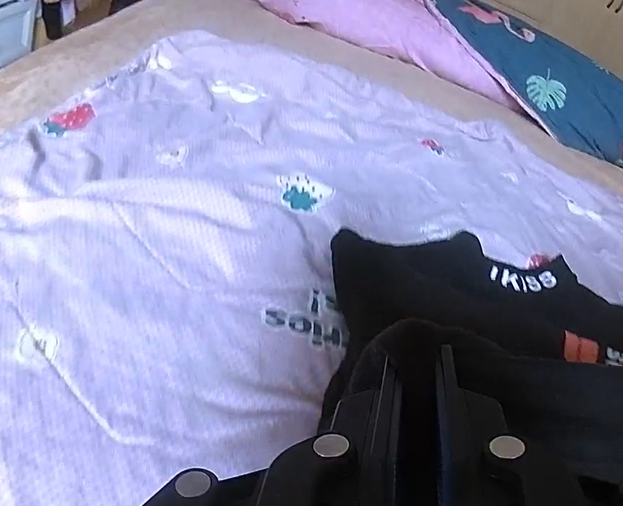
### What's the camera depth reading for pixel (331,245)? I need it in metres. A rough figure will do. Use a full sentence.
Seen from the camera, pixel (331,245) lies at a depth of 0.38 m.

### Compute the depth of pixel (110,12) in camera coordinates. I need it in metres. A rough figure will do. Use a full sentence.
From where the picture was taken, pixel (110,12) is about 1.63 m away.

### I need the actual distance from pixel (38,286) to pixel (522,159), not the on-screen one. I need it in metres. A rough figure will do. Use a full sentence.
The real-world distance between pixel (38,286) and pixel (522,159) is approximately 0.74 m.

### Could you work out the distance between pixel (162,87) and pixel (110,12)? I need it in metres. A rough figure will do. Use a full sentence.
Going straight from pixel (162,87) to pixel (110,12) covers 1.54 m.

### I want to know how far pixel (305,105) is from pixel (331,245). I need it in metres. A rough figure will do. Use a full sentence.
Pixel (305,105) and pixel (331,245) sit about 0.31 m from each other.

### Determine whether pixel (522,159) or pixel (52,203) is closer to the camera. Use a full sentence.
Comparing pixel (522,159) and pixel (52,203), the smaller distance from the camera belongs to pixel (52,203).

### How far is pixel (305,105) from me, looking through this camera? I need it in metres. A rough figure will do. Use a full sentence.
Pixel (305,105) is at a depth of 0.61 m.

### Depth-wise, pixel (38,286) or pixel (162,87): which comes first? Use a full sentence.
Depth-wise, of pixel (38,286) and pixel (162,87), the nearer is pixel (38,286).

